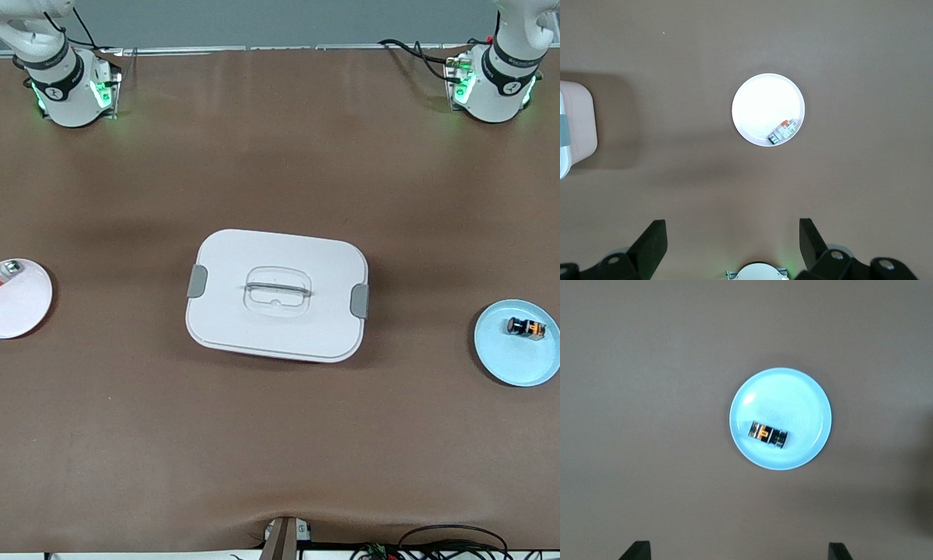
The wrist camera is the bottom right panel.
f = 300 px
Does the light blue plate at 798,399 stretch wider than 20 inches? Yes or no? No.
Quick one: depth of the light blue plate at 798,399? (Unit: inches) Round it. 22 inches, roughly.
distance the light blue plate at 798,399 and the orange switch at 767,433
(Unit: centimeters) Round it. I'd say 9 centimeters.
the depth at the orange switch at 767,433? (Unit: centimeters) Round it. Its depth is about 54 centimeters.
